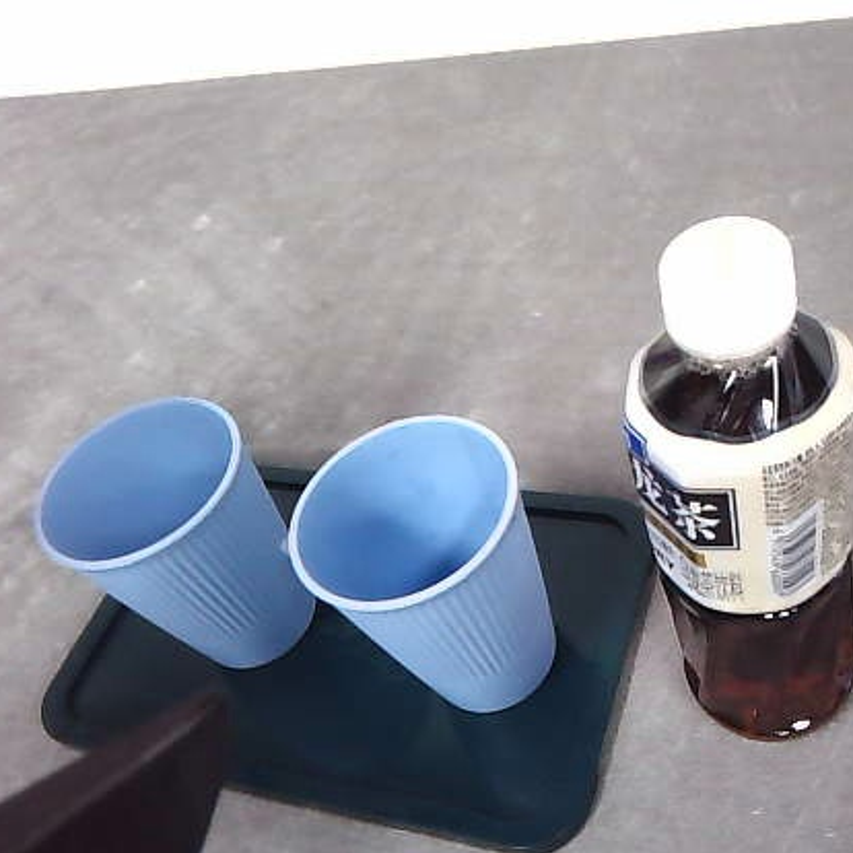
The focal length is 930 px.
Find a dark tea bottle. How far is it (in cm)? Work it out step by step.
Position in the image: (744, 392)
Endpoints: (635, 478), (852, 477)
Apparent size = √((852 - 635)² + (478 - 477)²) = 217 px
Actual size ≈ 5.7 cm
Distance from the camera = focal length × actual size / apparent size = 930 × 5.7 / 217 = 24.4 cm
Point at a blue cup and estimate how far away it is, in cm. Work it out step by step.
Position in the image: (157, 509)
Endpoints: (77, 446), (304, 589)
Apparent size = √((304 - 77)² + (589 - 446)²) = 268 px
Actual size ≈ 10.8 cm
Distance from the camera = focal length × actual size / apparent size = 930 × 10.8 / 268 = 37.5 cm
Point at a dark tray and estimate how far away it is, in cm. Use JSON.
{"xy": [340, 732], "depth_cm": 39.2}
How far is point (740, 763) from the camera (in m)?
0.353
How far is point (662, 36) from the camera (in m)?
0.680
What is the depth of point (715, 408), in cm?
22.5
